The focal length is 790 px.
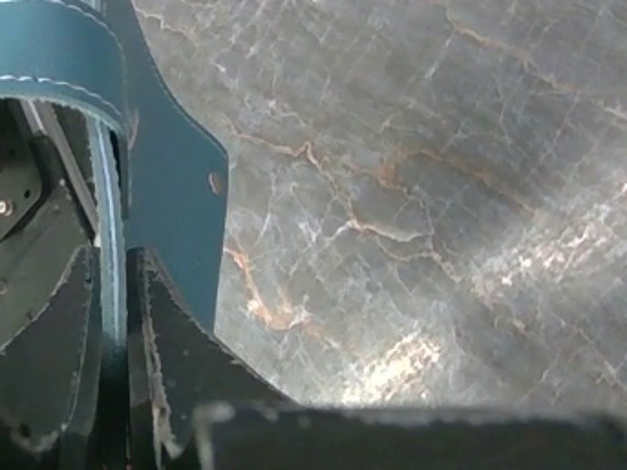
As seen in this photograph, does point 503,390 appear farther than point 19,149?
No

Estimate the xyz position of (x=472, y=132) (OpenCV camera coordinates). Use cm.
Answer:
(6.5, -4.5, 36.0)

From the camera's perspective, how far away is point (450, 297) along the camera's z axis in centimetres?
35.4

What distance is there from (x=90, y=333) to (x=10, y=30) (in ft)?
0.169

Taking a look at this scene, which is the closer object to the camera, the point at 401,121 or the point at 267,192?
the point at 401,121

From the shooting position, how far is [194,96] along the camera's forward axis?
0.448 metres

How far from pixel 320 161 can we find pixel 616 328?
0.146 metres

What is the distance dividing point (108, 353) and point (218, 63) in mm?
369

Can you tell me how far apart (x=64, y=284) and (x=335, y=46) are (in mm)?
310

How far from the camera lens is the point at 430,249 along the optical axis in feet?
1.189

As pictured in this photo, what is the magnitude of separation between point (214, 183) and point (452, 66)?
202 mm

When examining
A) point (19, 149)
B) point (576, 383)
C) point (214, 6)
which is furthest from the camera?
point (19, 149)

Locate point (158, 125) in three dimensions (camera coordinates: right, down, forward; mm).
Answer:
(-34, -24, 169)

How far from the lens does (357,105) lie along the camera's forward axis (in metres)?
0.392

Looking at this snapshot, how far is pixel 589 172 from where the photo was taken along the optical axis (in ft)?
1.097

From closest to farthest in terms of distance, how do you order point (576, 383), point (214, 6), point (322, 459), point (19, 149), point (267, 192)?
point (322, 459)
point (576, 383)
point (267, 192)
point (214, 6)
point (19, 149)

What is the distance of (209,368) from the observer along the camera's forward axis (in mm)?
88

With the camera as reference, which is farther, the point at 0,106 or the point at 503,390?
the point at 0,106

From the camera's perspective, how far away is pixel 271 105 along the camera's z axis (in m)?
0.419

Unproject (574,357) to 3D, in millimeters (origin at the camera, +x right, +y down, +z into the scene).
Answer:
(93, 44, 327)

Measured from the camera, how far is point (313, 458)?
34 mm

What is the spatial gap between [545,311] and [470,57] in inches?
4.46

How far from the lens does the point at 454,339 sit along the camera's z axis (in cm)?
35.0
